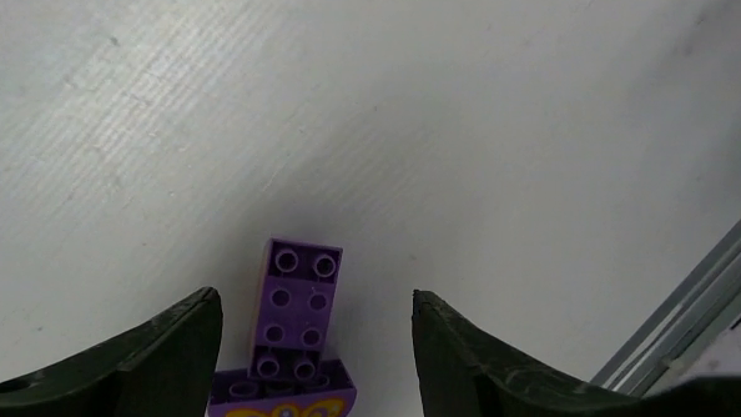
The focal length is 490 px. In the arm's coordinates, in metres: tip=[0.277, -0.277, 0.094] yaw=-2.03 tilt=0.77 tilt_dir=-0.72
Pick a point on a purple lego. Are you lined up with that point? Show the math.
Purple lego: pixel (248, 410)
Spot straight below the gripper: (287, 265)
Gap right in the image: about -0.019 m
Gap up in the image: about -0.059 m
Image right, in the arm's axes = (cos(yaw), sin(yaw)) = (cos(-2.03), sin(-2.03)) = (-0.443, -0.896)
Image up, in the arm's axes = (-sin(yaw), cos(yaw)) = (0.896, -0.443)
Move = gap right * image right + gap up * image up = -0.019 * (-0.443, -0.896) + (-0.059) * (0.896, -0.443) = (-0.044, 0.043) m
Goal = tip + move = (0.277, -0.277) + (-0.044, 0.043) = (0.233, -0.234) m
Length of the move = sqrt((-0.044)^2 + 0.043^2) = 0.062 m
Lined up (within 0.02 m)? 0.062 >= 0.02, so no
